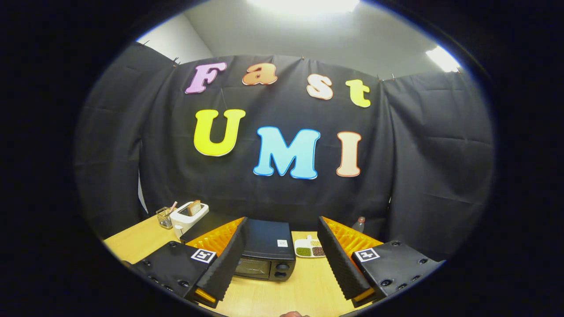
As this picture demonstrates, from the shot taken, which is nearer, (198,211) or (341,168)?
(198,211)

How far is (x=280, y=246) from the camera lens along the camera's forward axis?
0.35 metres

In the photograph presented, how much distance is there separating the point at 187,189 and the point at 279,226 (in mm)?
617

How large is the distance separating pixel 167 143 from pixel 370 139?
1326 mm

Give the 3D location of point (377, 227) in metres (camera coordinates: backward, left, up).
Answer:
(-0.724, -0.637, -0.536)

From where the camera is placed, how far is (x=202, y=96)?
2.268 ft

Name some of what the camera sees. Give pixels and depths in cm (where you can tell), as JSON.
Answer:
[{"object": "small wire holder", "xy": [165, 217]}, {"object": "white divided plate", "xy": [309, 248], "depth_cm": 51.7}, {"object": "wooden table", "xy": [304, 290]}, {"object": "bottle", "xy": [359, 223], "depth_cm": 53.8}, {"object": "white pop-up toaster", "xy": [185, 216], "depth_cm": 41.2}, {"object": "black toaster oven", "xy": [266, 255], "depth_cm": 29.7}]

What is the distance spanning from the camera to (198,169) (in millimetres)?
703

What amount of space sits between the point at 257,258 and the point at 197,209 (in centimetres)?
39.4

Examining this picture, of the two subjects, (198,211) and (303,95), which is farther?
(303,95)

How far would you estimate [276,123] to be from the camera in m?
0.73

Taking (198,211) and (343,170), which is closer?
(198,211)

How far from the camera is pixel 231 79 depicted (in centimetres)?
70.6

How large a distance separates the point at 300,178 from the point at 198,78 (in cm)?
104.4

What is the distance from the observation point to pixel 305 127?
0.74 metres

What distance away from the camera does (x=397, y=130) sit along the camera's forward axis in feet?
2.37

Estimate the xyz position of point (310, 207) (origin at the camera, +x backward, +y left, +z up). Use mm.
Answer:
(-758, -138, -300)

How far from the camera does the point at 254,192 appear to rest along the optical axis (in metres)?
0.73
